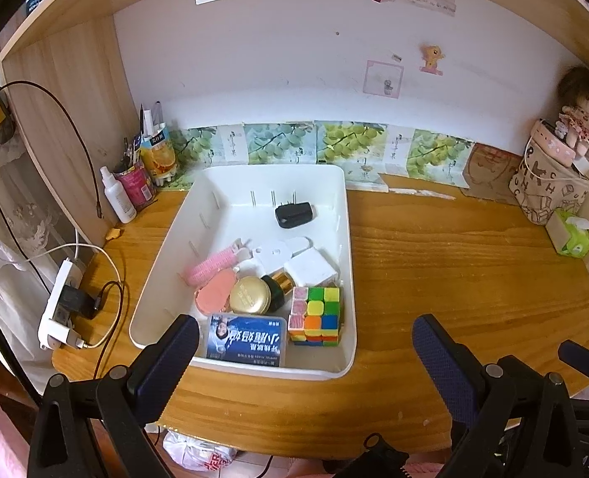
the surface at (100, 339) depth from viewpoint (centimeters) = 31
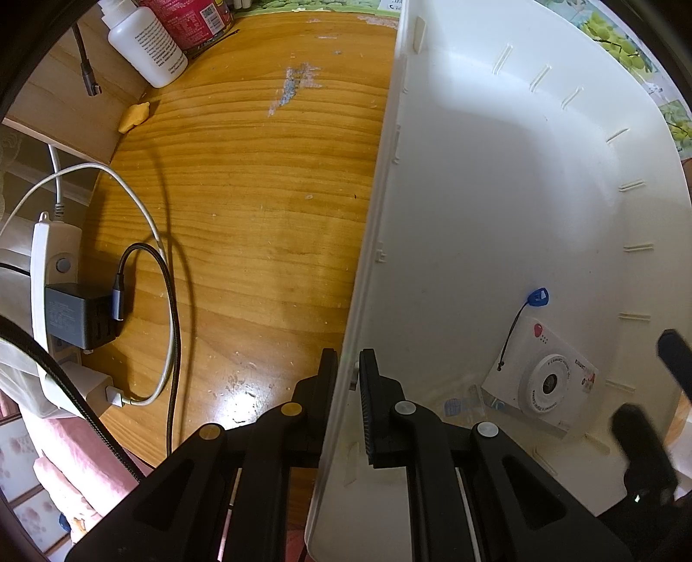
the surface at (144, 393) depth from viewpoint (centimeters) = 25
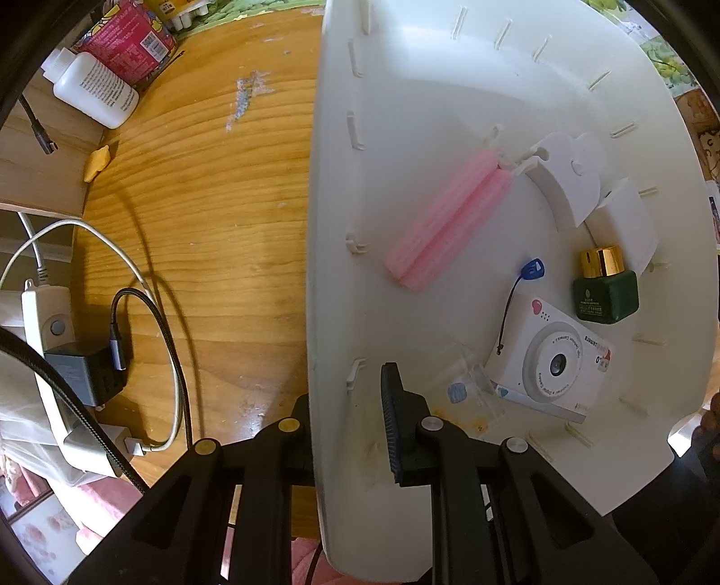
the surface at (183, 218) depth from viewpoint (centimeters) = 27
